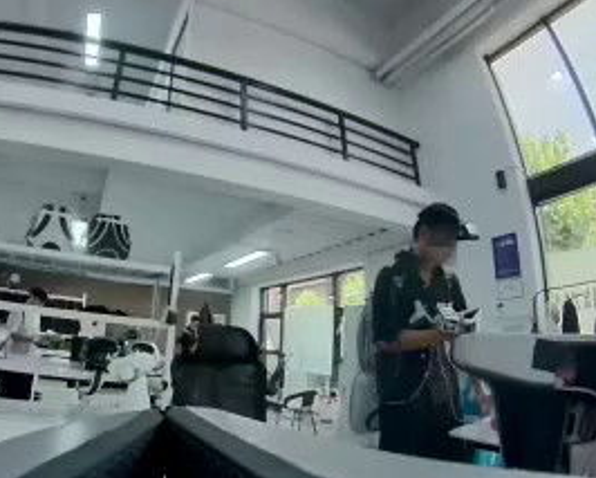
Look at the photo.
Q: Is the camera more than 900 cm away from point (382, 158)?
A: No.
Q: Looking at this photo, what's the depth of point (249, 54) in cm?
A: Looks like 362 cm.
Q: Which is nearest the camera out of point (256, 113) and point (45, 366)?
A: That's point (45, 366).
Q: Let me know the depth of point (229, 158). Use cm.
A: Looks like 275 cm.
